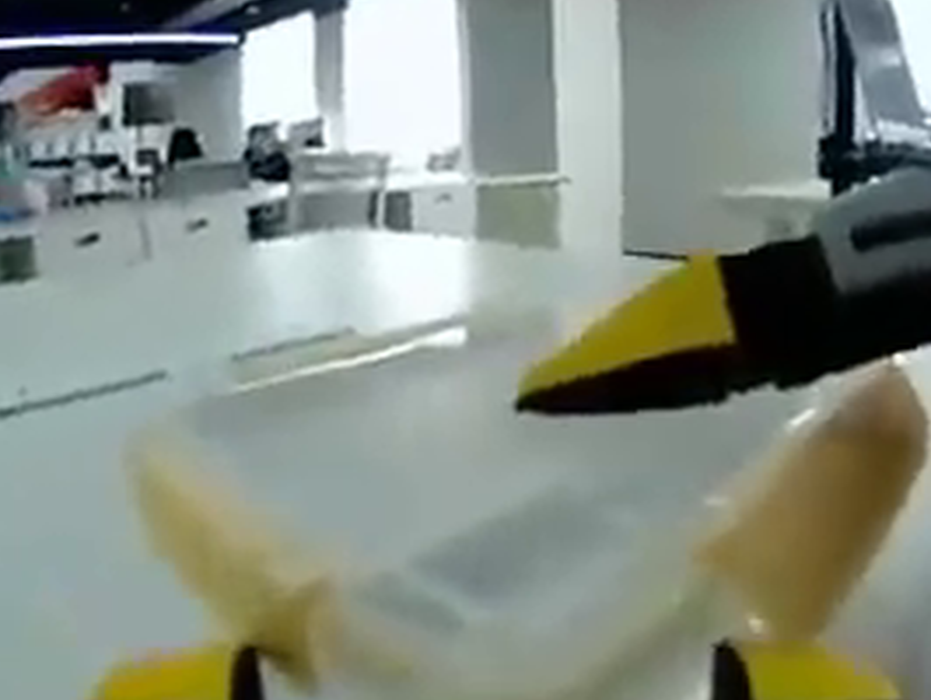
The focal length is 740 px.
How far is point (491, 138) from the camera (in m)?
4.846
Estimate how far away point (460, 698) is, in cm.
8.8
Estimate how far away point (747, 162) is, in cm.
478.7
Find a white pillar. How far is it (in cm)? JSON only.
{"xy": [544, 75], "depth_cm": 451.7}
